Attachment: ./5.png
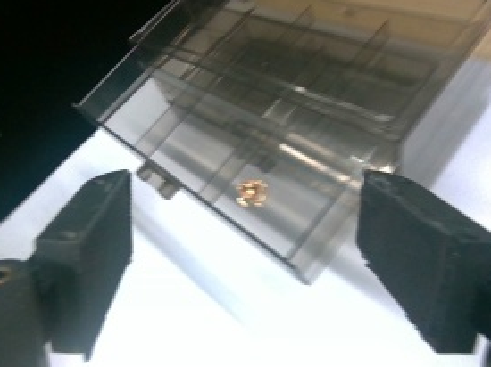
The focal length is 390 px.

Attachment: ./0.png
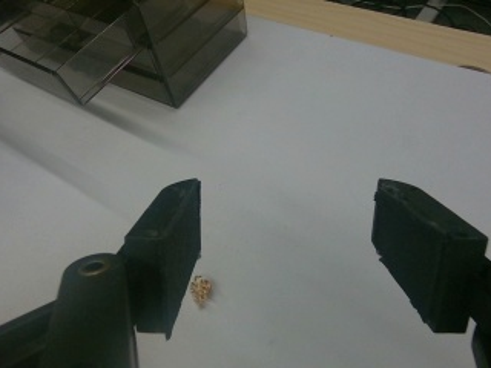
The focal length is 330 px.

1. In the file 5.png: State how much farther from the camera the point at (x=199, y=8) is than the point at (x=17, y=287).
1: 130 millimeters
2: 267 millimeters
2
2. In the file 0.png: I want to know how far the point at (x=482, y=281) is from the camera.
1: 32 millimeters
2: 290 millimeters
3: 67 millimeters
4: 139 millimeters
3
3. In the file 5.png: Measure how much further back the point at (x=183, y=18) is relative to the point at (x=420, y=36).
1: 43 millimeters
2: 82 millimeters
1
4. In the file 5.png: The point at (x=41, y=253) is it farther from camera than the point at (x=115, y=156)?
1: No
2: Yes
1
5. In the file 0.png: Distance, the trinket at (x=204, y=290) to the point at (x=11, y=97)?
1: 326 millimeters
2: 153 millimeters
1
